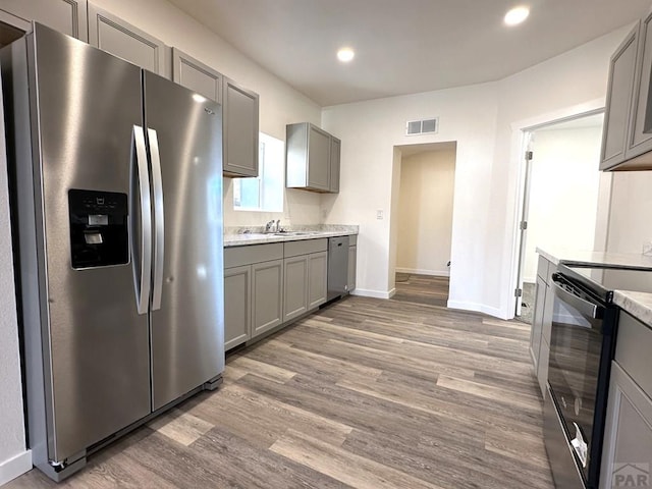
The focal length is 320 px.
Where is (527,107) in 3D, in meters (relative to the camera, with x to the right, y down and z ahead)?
(2.13, -1.45, 3.40)

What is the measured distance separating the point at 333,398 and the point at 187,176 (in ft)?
5.18

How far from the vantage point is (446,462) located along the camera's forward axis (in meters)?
1.51

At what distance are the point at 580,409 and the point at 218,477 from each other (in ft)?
4.77

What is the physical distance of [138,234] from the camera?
1.51 meters

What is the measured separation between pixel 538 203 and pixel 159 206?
596 centimetres

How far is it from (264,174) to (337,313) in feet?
6.13

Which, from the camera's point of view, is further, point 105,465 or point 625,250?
point 625,250

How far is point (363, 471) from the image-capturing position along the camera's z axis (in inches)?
56.9

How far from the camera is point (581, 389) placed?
45.3 inches

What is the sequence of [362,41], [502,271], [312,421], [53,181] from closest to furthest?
[53,181], [312,421], [362,41], [502,271]

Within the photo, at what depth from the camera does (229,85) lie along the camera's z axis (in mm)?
2660

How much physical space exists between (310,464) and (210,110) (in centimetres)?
193

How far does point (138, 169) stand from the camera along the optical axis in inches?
58.5

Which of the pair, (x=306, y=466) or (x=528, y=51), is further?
(x=528, y=51)

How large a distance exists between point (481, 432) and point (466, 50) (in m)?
3.19

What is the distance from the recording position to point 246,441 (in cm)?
162

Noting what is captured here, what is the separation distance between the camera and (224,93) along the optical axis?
2609 millimetres

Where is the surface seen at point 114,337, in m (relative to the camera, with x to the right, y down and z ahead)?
(-0.96, 0.42, 1.46)

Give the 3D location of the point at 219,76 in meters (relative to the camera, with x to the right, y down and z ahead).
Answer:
(-0.84, -1.32, 2.54)

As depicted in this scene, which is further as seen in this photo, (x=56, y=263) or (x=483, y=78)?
(x=483, y=78)

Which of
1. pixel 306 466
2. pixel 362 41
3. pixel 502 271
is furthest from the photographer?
pixel 502 271

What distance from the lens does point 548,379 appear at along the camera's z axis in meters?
1.67
